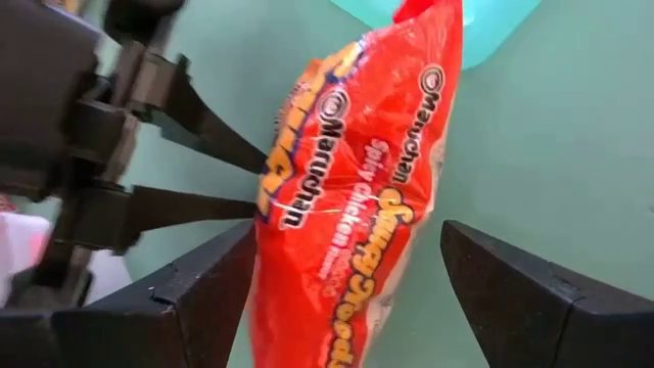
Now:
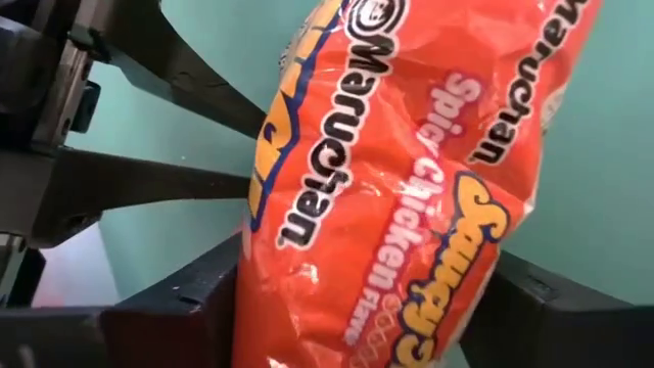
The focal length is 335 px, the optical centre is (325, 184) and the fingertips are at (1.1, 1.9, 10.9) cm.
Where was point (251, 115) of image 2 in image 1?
[255, 157]
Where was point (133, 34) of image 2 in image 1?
[177, 106]
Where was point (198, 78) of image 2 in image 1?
[218, 133]
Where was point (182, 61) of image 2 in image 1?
[207, 122]
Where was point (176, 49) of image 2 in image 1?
[203, 114]
